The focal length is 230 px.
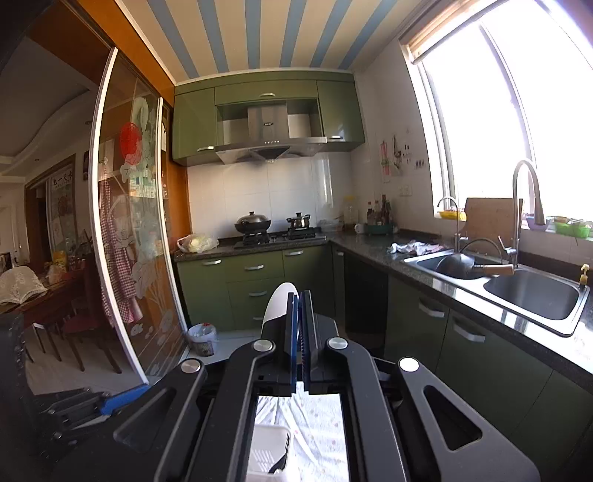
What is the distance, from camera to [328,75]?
5.722ft

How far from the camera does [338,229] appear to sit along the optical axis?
225.6cm

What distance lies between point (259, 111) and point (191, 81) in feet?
2.516

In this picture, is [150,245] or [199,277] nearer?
[150,245]

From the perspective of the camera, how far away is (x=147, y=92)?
114.0cm

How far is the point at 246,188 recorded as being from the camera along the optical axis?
2.197m

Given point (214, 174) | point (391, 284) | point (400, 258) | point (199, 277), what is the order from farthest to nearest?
point (214, 174), point (199, 277), point (400, 258), point (391, 284)

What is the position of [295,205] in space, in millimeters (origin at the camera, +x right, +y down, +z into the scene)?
(13, -394, 2292)

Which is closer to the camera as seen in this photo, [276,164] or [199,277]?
[199,277]

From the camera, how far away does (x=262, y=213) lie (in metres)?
2.252

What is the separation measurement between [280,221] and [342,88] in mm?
1488

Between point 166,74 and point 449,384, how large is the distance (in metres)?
2.649

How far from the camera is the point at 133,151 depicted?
1093 millimetres

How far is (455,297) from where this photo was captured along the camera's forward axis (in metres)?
0.528

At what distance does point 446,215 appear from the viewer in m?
1.159

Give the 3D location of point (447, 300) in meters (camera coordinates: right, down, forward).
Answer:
(0.457, 0.165, 0.559)

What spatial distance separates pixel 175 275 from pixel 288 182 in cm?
138.9

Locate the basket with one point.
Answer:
(267,445)
